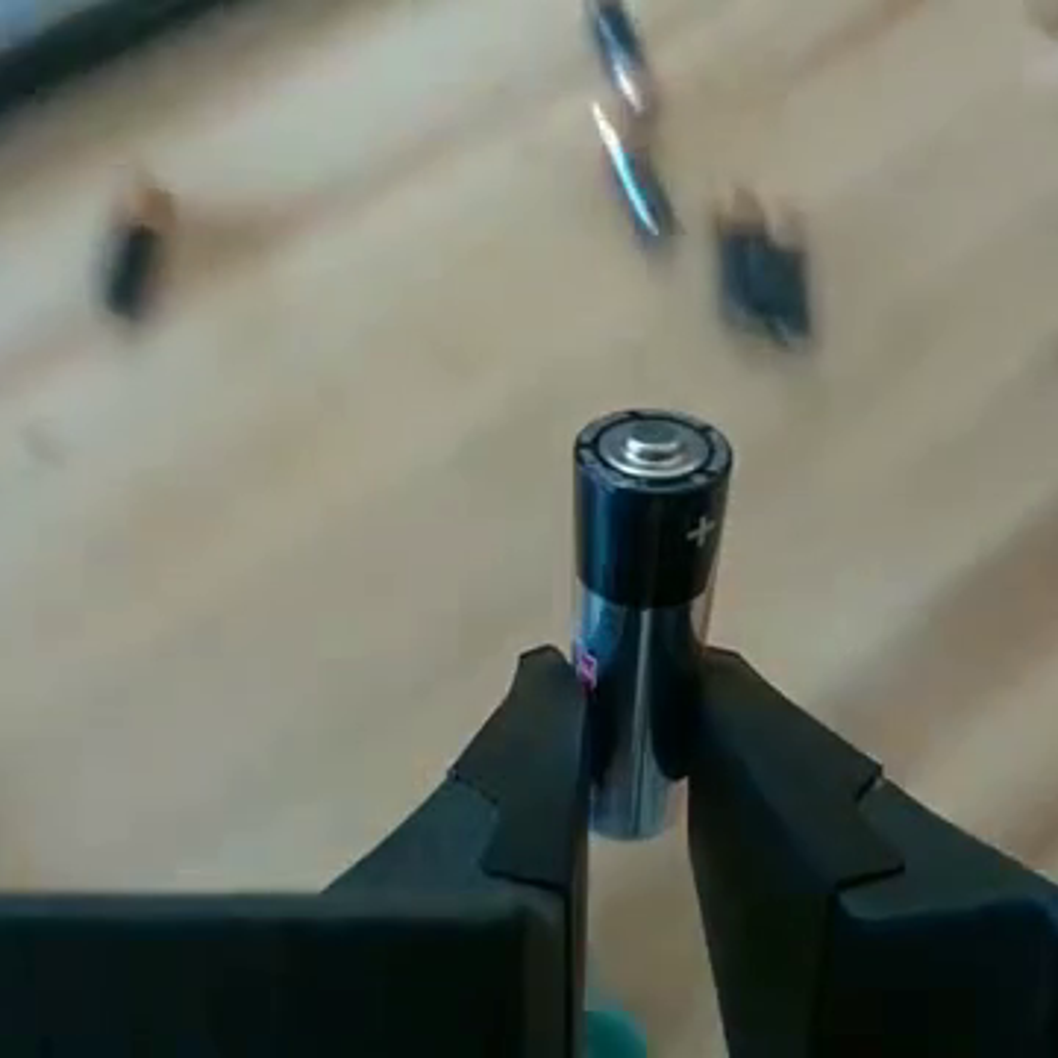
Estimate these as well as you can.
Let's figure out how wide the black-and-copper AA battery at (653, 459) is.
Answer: 1.3 cm
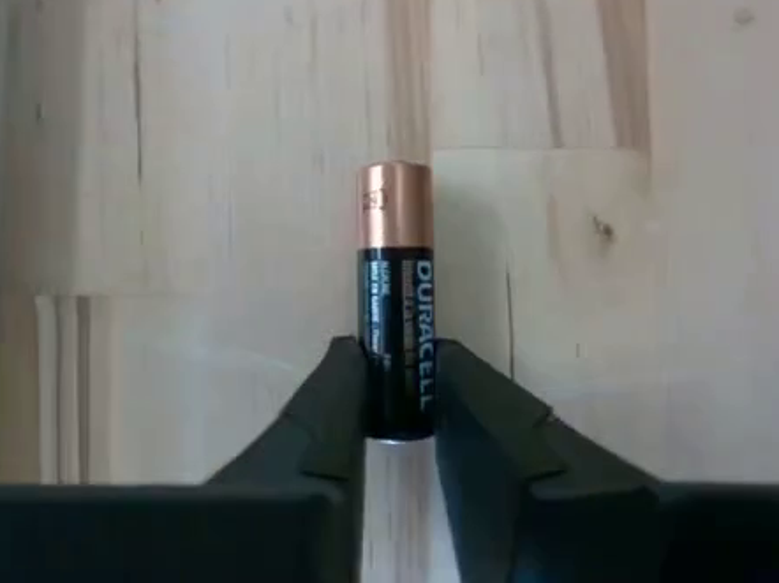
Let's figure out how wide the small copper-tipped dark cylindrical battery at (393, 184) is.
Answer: 1.1 cm
